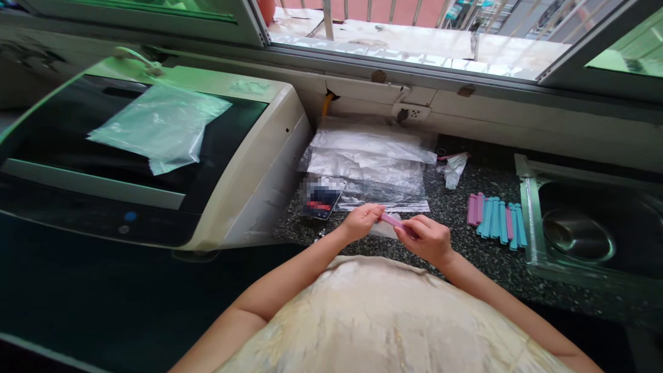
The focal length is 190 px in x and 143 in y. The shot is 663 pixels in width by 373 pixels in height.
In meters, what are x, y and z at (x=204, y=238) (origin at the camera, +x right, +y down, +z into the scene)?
(-0.254, 0.139, 0.443)

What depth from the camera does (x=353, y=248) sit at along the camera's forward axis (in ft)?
1.679

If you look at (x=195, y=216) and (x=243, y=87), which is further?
(x=243, y=87)

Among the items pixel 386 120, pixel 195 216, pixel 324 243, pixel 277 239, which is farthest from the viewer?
pixel 386 120

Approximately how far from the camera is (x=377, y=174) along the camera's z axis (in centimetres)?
56.8

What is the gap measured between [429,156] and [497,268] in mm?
431

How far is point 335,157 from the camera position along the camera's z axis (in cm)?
58.8

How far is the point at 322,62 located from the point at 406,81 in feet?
0.824

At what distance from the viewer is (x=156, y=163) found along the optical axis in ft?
1.445

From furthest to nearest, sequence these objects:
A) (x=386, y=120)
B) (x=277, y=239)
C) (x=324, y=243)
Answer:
(x=386, y=120) → (x=277, y=239) → (x=324, y=243)

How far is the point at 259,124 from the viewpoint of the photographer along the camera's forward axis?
1.508 feet

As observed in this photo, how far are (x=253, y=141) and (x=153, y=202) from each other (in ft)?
0.871

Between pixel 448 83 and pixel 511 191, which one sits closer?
pixel 448 83

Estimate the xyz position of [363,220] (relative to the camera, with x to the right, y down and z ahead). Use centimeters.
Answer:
(5.7, 7.8, 33.0)

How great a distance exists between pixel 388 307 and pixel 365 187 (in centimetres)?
40.9

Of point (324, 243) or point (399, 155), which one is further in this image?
point (399, 155)

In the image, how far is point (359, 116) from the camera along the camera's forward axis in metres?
0.669

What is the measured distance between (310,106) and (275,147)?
0.882 ft

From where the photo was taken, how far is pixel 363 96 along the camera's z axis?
578 millimetres

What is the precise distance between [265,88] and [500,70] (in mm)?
1012

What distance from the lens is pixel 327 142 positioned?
61.4cm

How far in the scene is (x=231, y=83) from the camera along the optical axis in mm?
517

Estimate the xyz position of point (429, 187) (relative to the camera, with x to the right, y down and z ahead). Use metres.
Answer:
(0.303, 0.006, 0.559)
